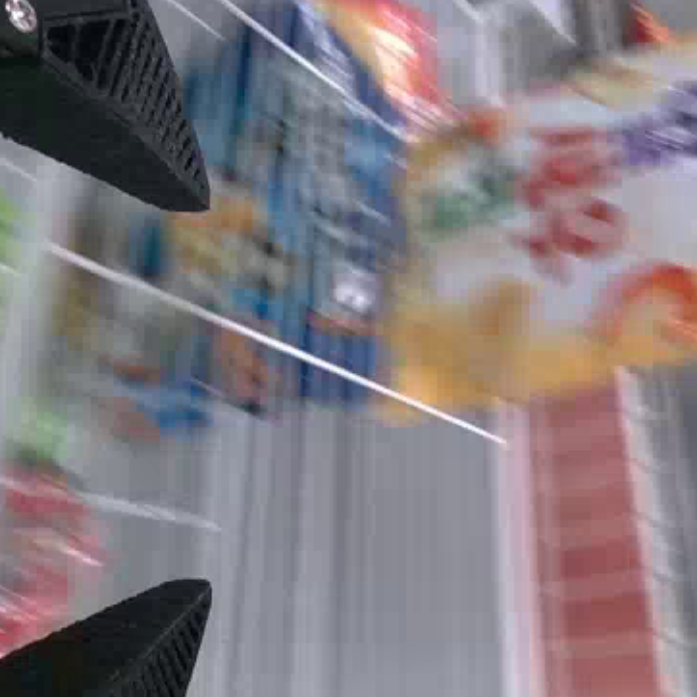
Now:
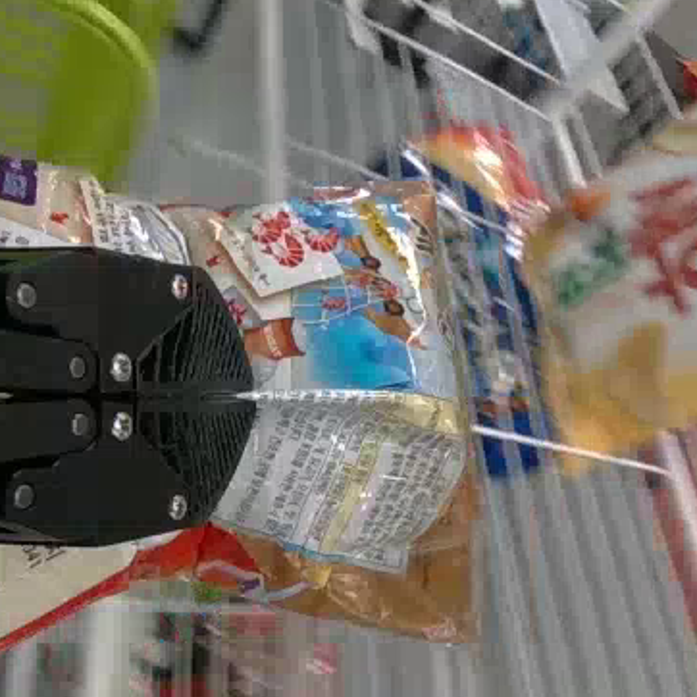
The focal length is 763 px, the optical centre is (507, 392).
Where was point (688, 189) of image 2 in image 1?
[594, 143]
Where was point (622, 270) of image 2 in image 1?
[503, 212]
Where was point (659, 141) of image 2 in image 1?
[578, 80]
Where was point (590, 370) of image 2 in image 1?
[442, 313]
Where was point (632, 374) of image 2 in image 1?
[484, 330]
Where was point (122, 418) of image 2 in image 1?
moved
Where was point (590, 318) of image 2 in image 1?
[456, 256]
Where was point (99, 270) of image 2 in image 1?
moved
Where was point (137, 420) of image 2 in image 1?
moved
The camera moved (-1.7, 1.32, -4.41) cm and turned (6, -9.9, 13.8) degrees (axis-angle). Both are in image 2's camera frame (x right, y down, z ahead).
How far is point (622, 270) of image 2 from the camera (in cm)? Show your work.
Match in image 1: (503, 212)
Lens distortion: small
With the camera's turn undone = (503, 212) rotated by (-6, 9.9, -13.8) degrees = (600, 283)
Parallax in x = 600 - 622 = -22 px
Pixels from centre = 600 - 507 = 93 px
Depth = (focal length * move right - pixels from centre * move ahead) / parallax = (763 * (-1.7) - 93 * (-4.41)) / (-22) = (-1297.1 - (-410.13)) / (-22) = -886.97 / (-22) = 40.3 cm
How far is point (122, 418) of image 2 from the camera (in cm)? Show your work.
Match in image 1: it moved, so can't triangulate
Estimated depth ~ 12.9 cm
